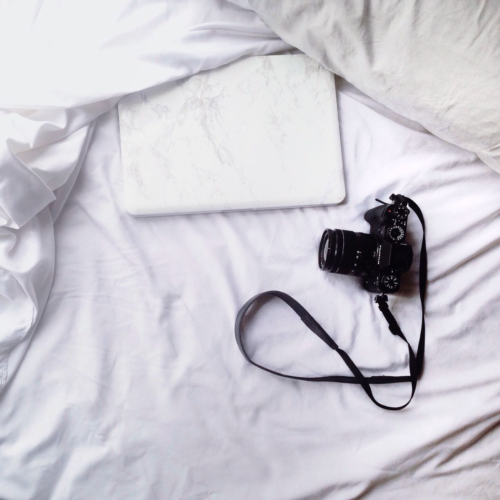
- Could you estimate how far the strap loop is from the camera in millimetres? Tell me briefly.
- Depth: 979 mm.
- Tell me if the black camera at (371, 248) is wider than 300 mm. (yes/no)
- no
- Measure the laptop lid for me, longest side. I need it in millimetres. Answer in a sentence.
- It's about 313 mm long.
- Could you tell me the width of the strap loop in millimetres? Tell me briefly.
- Probably around 262 mm.
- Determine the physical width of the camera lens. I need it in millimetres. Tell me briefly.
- Just about 60 mm.
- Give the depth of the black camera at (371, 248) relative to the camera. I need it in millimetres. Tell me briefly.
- Somewhere near 976 mm.
